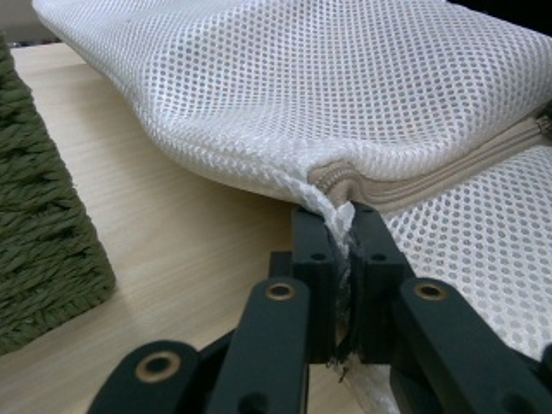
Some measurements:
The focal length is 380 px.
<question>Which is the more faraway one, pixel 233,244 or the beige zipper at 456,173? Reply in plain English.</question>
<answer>In terms of distance to the camera, between pixel 233,244 and the beige zipper at 456,173 the larger belongs to pixel 233,244.</answer>
